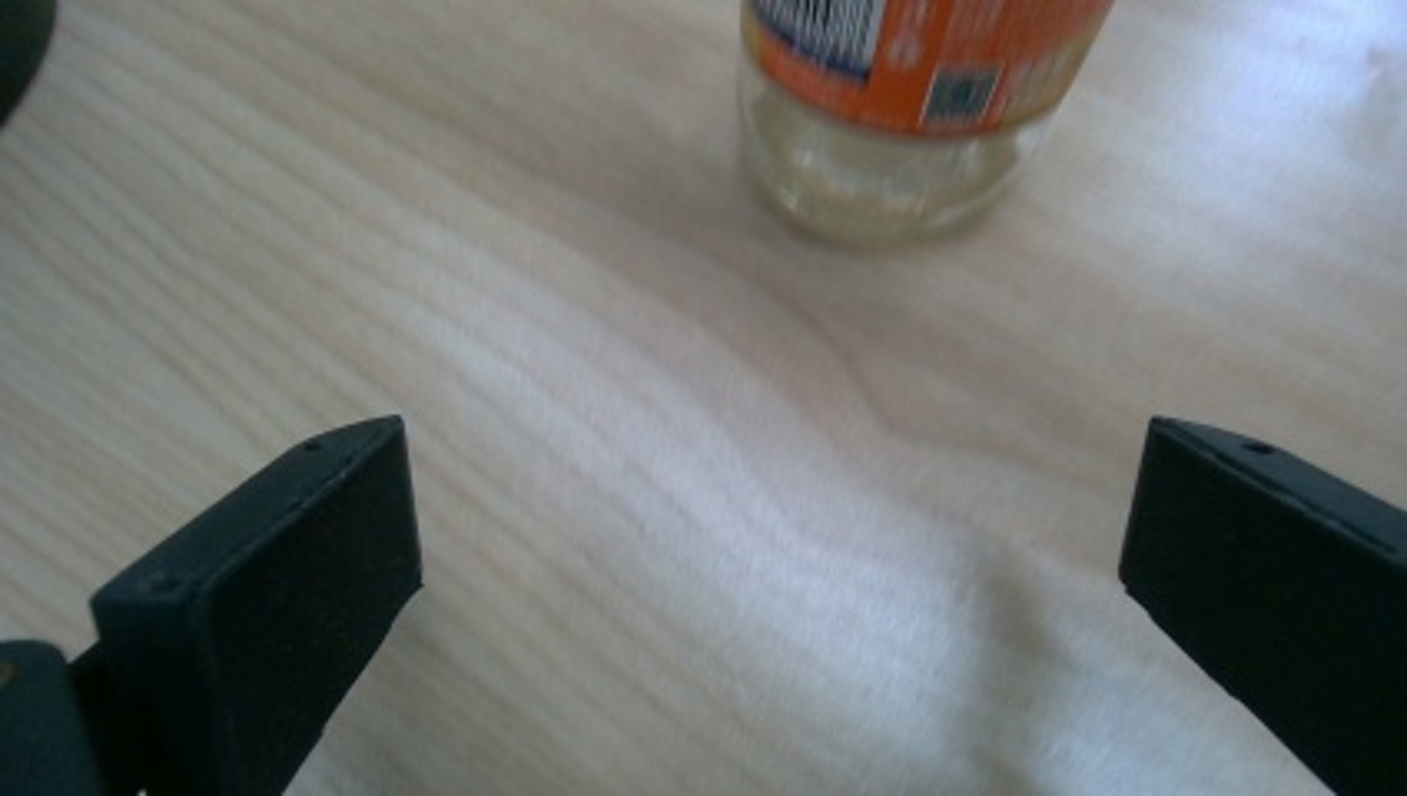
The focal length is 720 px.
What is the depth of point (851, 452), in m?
0.127
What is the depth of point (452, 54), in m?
0.177
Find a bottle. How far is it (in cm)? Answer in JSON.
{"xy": [904, 101], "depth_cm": 11.3}
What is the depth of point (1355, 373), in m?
0.132
